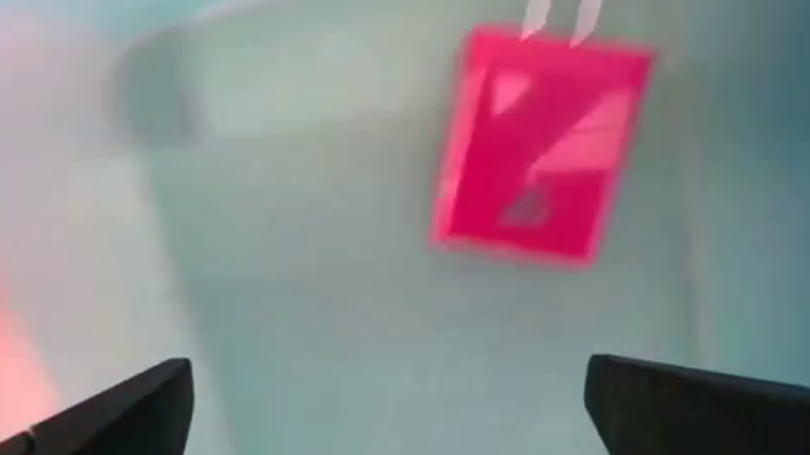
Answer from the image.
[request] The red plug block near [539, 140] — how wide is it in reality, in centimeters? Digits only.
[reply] 4
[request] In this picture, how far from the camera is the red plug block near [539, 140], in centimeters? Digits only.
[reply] 14
